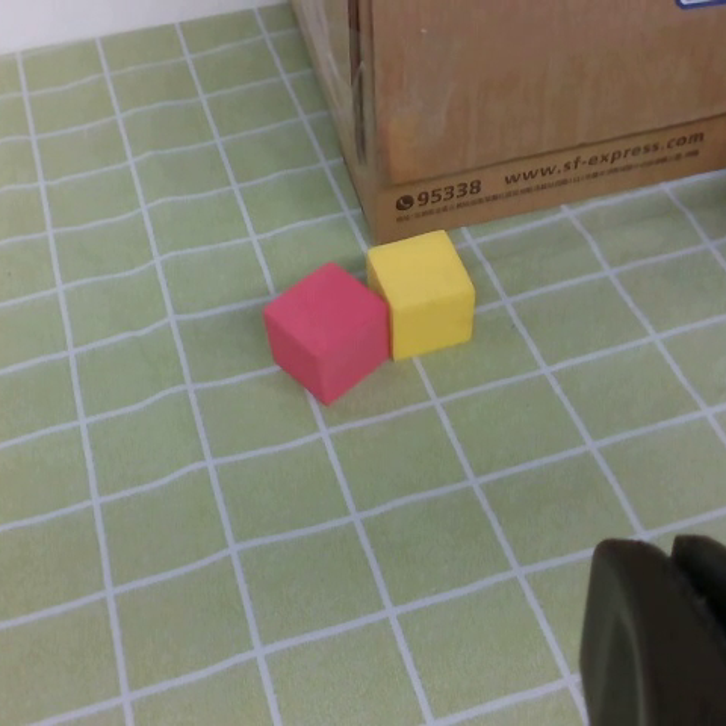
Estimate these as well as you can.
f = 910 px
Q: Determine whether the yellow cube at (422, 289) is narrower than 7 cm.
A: Yes
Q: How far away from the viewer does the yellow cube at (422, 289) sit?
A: 39.0 cm
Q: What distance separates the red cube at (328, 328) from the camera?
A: 38.2 cm
